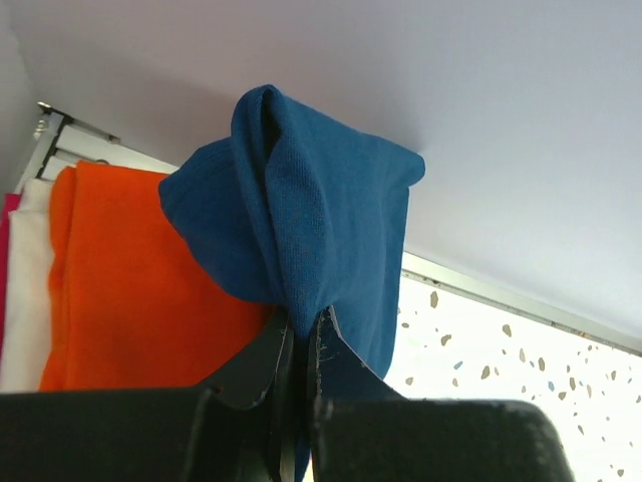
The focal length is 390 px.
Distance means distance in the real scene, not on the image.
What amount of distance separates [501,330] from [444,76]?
0.392m

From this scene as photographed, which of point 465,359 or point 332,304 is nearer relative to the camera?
point 332,304

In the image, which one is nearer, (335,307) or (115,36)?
(335,307)

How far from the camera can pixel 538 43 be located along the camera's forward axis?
16.7cm

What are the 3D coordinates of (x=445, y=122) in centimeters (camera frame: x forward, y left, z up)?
(23.1, -7.0, 7.2)

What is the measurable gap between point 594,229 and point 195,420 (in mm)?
365

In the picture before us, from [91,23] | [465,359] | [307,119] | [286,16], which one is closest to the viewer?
[307,119]

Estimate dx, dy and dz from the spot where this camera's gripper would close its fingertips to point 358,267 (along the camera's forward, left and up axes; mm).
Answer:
(1, -20, 16)

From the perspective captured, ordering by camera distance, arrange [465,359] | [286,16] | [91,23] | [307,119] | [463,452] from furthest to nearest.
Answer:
[465,359], [91,23], [286,16], [307,119], [463,452]

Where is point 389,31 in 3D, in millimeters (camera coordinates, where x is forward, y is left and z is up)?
(178, -28, 97)

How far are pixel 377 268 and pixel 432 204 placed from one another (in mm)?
185

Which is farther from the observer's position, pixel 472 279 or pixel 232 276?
pixel 472 279

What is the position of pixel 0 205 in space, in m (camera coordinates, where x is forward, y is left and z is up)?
(0.269, 0.228, 0.027)

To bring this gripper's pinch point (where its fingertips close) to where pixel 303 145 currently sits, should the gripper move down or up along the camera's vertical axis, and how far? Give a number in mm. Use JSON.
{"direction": "up", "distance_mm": 56}

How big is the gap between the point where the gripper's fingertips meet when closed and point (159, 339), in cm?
13.5

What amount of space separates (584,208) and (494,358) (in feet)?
0.837

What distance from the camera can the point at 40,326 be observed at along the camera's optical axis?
0.744 ft

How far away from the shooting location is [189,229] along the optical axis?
0.141 meters

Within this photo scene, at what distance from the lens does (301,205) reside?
121 millimetres

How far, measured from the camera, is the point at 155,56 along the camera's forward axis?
23.3cm

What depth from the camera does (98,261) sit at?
232 millimetres

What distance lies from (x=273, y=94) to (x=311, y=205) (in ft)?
0.116

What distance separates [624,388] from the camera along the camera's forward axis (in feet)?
1.987

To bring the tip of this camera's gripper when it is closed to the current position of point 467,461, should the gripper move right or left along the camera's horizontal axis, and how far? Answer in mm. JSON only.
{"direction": "right", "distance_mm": 19}

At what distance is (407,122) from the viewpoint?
0.238 meters

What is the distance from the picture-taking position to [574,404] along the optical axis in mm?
538

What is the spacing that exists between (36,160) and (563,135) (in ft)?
1.230
